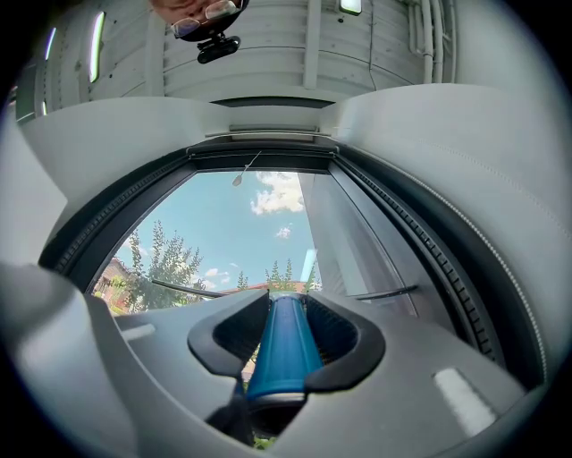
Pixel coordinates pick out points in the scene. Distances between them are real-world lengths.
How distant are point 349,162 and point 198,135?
0.770m

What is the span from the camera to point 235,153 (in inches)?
19.98

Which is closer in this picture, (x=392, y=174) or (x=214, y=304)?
(x=214, y=304)

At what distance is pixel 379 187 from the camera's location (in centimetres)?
27.1

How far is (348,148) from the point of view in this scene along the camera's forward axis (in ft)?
1.621

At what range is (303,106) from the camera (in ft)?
3.144

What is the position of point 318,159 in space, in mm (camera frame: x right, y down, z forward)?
(133, -288, 550)

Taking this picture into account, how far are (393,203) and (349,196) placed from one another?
0.172 meters

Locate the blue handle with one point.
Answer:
(281, 345)

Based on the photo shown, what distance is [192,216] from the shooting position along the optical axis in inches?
17.44

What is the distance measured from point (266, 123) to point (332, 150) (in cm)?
80.8

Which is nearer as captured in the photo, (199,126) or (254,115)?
(199,126)

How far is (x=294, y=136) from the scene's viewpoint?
108.3 centimetres

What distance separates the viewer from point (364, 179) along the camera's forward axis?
0.327 meters

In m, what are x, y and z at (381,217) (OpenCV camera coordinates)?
(0.197, -0.016, 0.254)

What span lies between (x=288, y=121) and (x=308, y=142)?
26.7 centimetres

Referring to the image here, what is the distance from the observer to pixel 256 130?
0.998m

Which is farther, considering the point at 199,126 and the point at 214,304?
the point at 199,126
